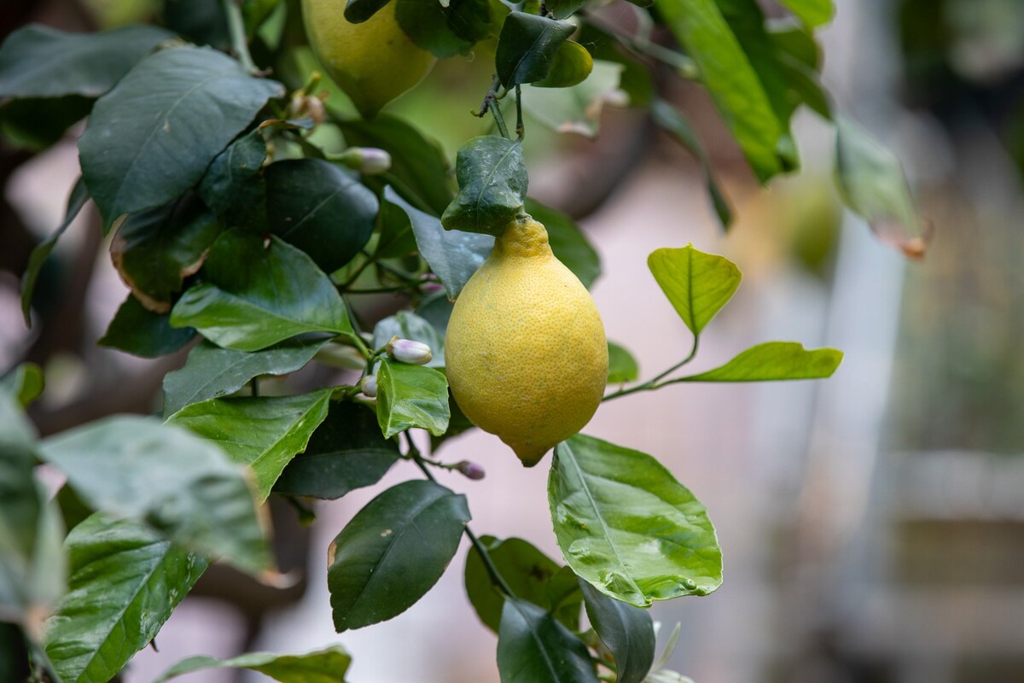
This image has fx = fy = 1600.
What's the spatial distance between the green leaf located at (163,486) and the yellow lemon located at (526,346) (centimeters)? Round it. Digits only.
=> 18
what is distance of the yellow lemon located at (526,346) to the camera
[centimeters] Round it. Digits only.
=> 60
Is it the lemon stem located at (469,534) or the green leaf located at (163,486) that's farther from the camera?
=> lemon stem
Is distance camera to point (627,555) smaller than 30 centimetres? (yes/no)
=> No
